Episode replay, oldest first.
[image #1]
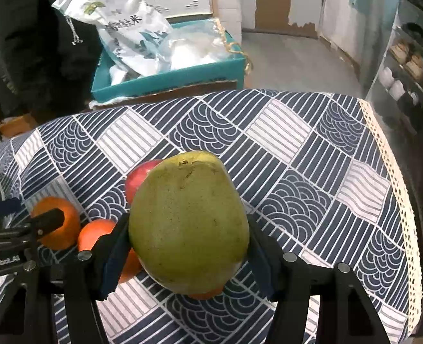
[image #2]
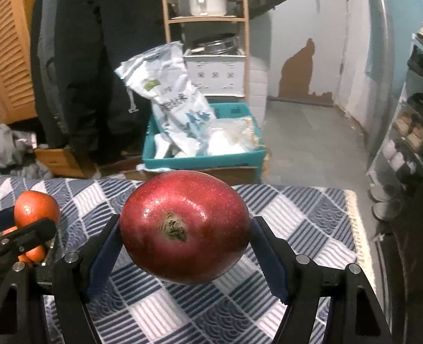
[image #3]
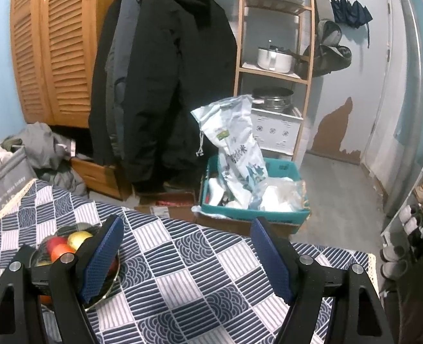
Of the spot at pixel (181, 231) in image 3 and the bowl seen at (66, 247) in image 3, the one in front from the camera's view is the bowl seen at (66, 247) in image 3.
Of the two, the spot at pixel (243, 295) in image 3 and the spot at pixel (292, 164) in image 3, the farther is the spot at pixel (292, 164) in image 3.
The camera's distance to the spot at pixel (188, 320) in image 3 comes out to 301 millimeters.
